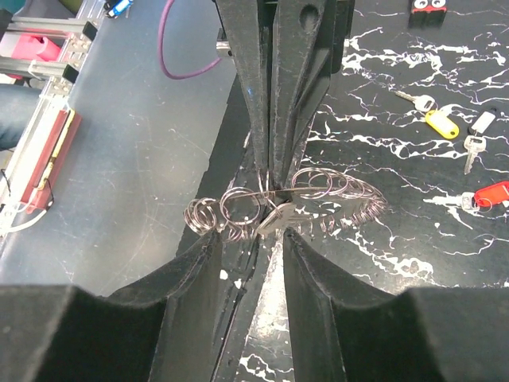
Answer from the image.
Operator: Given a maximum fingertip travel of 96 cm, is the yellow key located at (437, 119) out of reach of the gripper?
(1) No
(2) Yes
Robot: (1) No
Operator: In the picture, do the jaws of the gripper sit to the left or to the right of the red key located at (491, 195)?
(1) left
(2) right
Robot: (1) left
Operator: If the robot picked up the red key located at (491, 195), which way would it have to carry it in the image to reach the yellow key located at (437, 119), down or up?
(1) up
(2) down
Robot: (1) up
